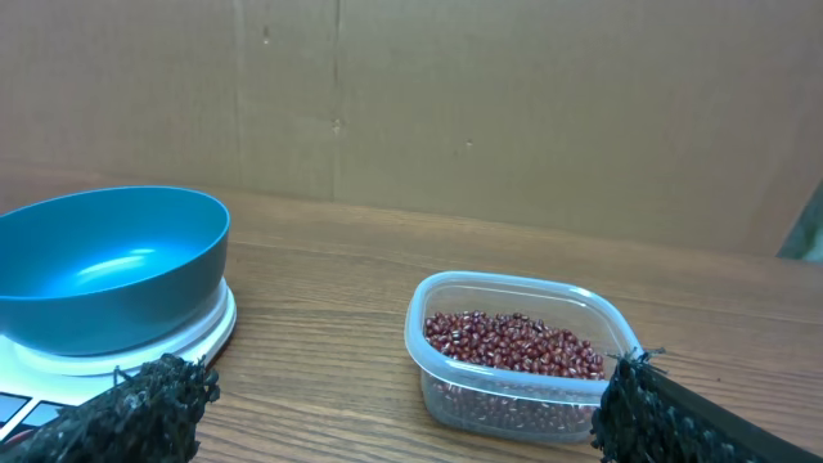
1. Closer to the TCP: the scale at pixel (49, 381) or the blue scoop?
the scale
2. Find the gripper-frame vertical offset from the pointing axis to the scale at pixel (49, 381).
13.3 cm down
